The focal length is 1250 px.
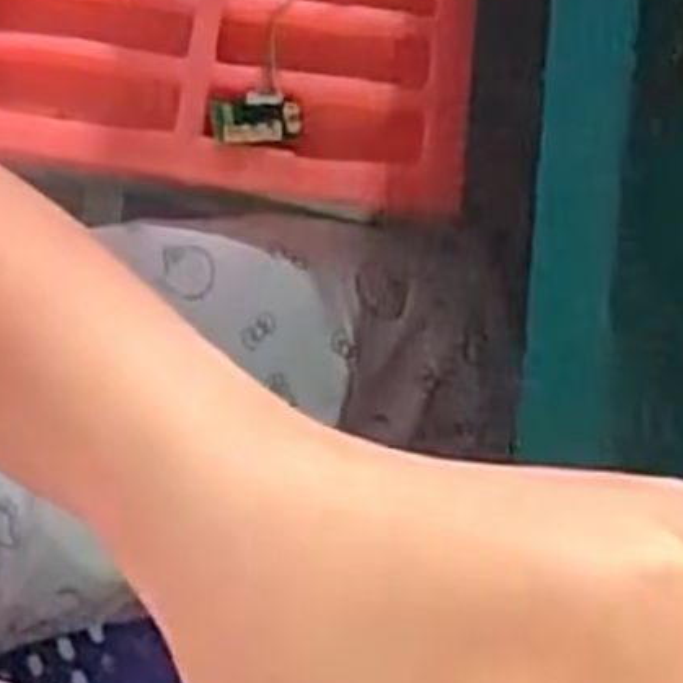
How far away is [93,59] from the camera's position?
0.590 m

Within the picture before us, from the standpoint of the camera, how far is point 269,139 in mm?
583

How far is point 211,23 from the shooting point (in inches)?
23.54

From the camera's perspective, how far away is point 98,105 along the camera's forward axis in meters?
0.586

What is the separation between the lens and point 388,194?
1.946ft

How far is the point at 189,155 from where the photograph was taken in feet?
1.921

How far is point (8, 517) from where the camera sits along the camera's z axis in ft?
1.633

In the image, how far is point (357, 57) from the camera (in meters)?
0.596
